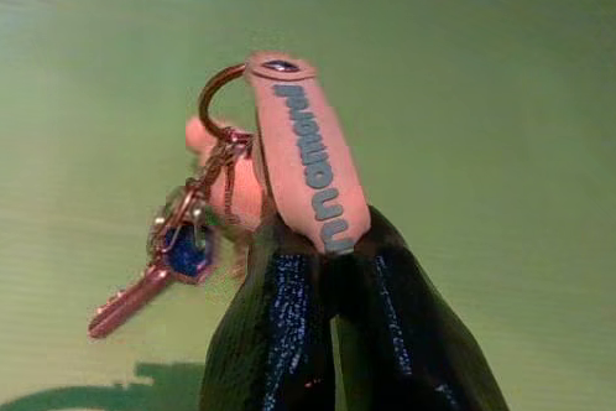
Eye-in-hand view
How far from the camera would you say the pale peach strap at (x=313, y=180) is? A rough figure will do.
~3 in
